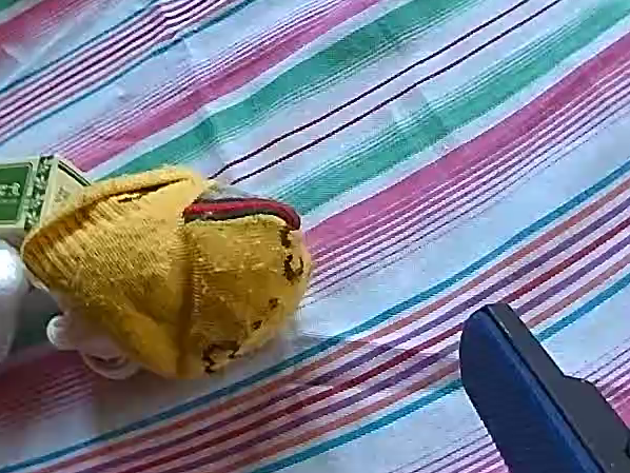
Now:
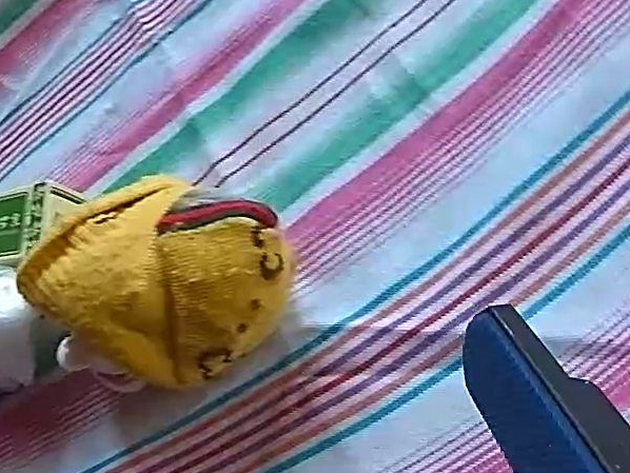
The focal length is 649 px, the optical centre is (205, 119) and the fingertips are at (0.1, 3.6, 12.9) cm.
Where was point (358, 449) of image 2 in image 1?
[345, 460]
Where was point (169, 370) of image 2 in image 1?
[172, 358]
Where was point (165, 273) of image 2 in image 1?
[189, 259]
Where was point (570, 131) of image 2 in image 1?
[578, 185]
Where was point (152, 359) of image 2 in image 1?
[158, 345]
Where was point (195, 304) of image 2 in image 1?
[216, 295]
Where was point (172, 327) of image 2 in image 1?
[186, 315]
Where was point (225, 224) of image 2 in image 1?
[257, 220]
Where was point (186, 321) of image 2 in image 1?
[203, 311]
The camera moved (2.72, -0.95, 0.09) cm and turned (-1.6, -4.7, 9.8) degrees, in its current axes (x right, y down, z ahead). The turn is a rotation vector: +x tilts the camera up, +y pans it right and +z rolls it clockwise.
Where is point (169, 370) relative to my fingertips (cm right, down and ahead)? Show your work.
Same point in image 1: (172, 358)
Lens distortion: large, but it has little effect on this depth
With the camera's turn undone = (172, 358) rotated by (1.6, 4.7, -9.8) degrees = (264, 336)
Shift in x = 264 - 169 = 95 px
Pixels from centre = 264 - 205 = 59 px
Depth = (focal length × move right - pixels from centre × move ahead) / shift = (649 × 2.72 - 59 × 0.09) / 95 = (1765.28 - 5.31) / 95 = 1759.97 / 95 = 18.5 cm
Right of the camera ≈ -1.1 cm
Down from the camera ≈ 7.6 cm
From the fingertips = (right, down, depth) - fingertips = (-1.1, 7.6, 18.5) - (0.1, 3.6, 12.9) = (-1.2, 4.0, 5.6) cm
Between the fingers? no
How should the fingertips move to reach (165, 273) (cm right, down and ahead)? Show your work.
Same point in image 1: (189, 259)
Lens distortion: small
With the camera's turn undone = (189, 259) rotated by (1.6, 4.7, -9.8) degrees = (264, 237)
Shift in x = 264 - 165 = 99 px
Pixels from centre = 264 - 205 = 59 px
Depth = (focal length × move right - pixels from centre × move ahead) / shift = (649 × 2.72 - 59 × 0.09) / 99 = (1765.28 - 5.31) / 99 = 1759.97 / 99 = 17.8 cm
Right of the camera = (x - centre x) × depth / focal length = (165 - 205) × 17.8 / 649 = -1.1 cm
Down from the camera = (y - centre y) × depth / focal length = (273 - 119) × 17.8 / 649 = 4.2 cm
From the fingertips = (right, down, depth) - fingertips = (-1.1, 4.2, 17.8) - (0.1, 3.6, 12.9) = (-1.2, 0.6, 4.9) cm
Between the fingers? no
